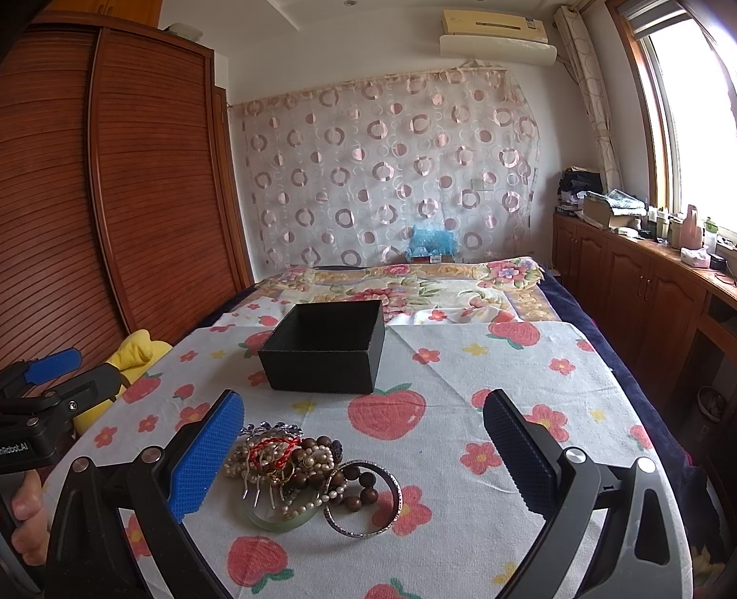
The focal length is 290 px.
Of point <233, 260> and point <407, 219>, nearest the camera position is point <233, 260>.
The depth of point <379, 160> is 6.4ft.
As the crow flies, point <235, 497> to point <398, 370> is 0.7ft.
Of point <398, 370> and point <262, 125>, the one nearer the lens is point <398, 370>.
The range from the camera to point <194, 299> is 3.6ft.
